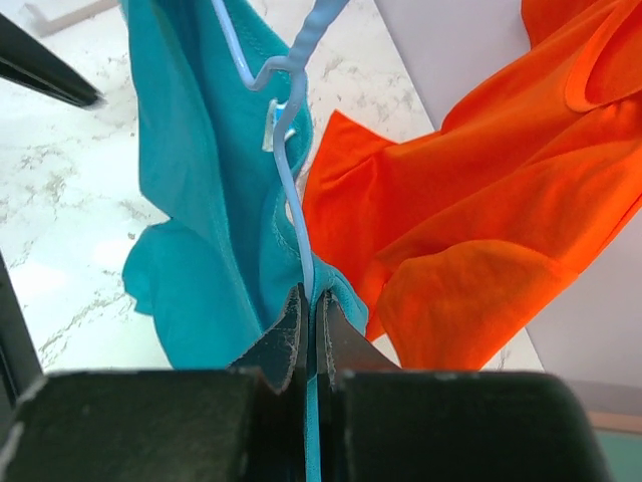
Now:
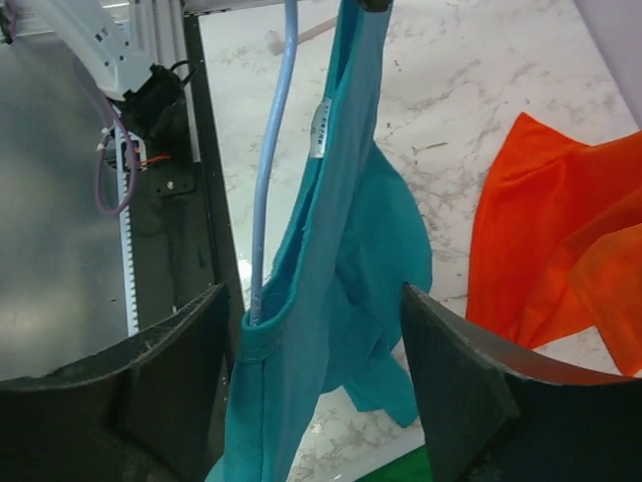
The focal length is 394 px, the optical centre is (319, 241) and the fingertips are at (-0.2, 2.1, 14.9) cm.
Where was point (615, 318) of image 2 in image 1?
[414, 358]
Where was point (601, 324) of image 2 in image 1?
[403, 360]
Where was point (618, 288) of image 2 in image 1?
[416, 327]
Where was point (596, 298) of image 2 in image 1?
[399, 332]
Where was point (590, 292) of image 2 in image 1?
[394, 325]
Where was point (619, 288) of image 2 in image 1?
[417, 327]
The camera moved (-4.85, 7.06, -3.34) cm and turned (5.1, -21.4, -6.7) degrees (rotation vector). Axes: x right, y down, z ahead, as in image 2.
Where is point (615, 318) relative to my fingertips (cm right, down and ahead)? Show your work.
Match in image 1: (414, 358)
Lens distortion: small
Corrected for the turn = (414, 358) rotated by (-5.1, 21.4, 6.7) degrees = (580, 446)
Parallax in y = 446 - 318 = 128 px
Pixels from centre = 446 - 241 = 205 px
Depth = (focal length * move down - pixels from centre * move ahead) / parallax = (394 * 7.06 - 205 * (-3.34)) / 128 = (2781.64 - (-684.7)) / 128 = 3466.34 / 128 = 27.1 cm
Right of the camera ~ 20.7 cm
Down from the camera ~ 5.3 cm
From the fingertips = (right, down, depth) - fingertips = (20.7, 5.3, 27.1) - (-0.2, 2.1, 14.9) = (20.9, 3.2, 12.2) cm
Is that point where the fingertips would close? no
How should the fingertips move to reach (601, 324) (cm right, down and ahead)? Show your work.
Match in image 1: (403, 360)
Lens distortion: small
Corrected for the turn = (403, 360) rotated by (-5.1, 21.4, 6.7) degrees = (564, 444)
Parallax in y = 444 - 324 = 120 px
Pixels from centre = 444 - 241 = 203 px
Depth = (focal length * move down - pixels from centre * move ahead) / parallax = (394 * 7.06 - 203 * (-3.34)) / 120 = (2781.64 - (-678.02)) / 120 = 3459.66 / 120 = 28.8 cm
Right of the camera ~ 20.9 cm
Down from the camera ~ 6.2 cm
From the fingertips = (right, down, depth) - fingertips = (20.9, 6.2, 28.8) - (-0.2, 2.1, 14.9) = (21.1, 4.1, 13.9) cm
Is that point where the fingertips would close? no
